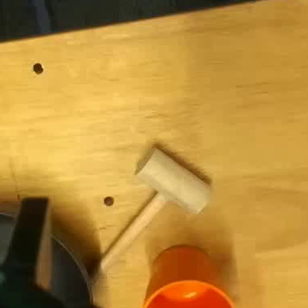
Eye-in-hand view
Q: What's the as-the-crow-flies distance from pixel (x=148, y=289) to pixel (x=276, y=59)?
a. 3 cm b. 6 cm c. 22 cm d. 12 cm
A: c
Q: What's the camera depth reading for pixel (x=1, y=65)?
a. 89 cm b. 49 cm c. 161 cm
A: b
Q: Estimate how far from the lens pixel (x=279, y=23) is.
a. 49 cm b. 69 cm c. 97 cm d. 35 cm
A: a
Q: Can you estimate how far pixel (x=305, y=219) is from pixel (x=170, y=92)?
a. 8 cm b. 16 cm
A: b
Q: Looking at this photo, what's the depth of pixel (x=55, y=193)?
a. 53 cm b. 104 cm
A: a
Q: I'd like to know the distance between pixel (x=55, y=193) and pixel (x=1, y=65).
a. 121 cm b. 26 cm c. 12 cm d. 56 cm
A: c
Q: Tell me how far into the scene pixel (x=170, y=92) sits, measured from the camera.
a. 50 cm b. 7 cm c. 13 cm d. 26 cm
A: a
